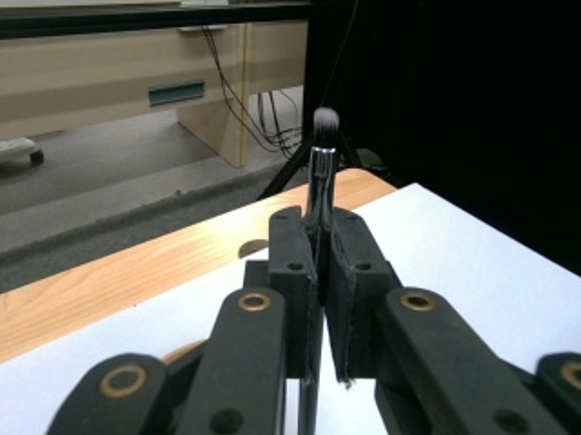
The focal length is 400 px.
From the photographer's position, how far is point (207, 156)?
5.991ft

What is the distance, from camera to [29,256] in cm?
121.2

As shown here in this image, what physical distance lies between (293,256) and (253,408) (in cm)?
4.0

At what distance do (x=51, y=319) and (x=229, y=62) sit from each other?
1314mm

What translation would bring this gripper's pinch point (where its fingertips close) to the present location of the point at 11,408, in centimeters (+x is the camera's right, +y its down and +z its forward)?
(-19.3, 12.2, 14.2)

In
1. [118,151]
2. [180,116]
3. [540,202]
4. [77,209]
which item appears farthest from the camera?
[180,116]

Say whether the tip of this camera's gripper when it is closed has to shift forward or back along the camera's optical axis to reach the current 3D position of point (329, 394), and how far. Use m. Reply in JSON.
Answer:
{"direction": "forward", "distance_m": 0.177}

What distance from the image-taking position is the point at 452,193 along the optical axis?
123.5 cm

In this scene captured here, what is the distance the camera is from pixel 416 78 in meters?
1.219

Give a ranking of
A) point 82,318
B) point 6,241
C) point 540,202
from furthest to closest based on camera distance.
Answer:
point 6,241, point 540,202, point 82,318

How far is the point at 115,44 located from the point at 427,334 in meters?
1.363

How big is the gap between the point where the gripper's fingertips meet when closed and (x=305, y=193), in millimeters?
430

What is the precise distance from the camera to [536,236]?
1064mm

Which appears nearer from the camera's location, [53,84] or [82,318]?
[82,318]

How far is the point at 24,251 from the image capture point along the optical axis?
1.228 m

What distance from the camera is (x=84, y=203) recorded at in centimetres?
145.2

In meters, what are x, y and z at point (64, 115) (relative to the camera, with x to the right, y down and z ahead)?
(-0.713, -0.324, 1.205)

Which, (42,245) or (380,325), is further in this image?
(42,245)

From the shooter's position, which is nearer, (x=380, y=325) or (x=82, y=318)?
(x=380, y=325)

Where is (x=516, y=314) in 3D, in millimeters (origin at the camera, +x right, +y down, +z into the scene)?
(210, 91, 375)

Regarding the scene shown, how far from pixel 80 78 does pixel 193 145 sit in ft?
2.458

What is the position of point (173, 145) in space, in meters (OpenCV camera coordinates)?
(-0.567, -0.347, 1.881)

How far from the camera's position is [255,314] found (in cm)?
6.8

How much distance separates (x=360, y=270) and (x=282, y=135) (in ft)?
6.326

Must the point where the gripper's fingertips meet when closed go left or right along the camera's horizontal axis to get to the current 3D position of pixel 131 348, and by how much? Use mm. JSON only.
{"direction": "left", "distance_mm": 129}

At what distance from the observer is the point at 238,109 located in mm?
1601
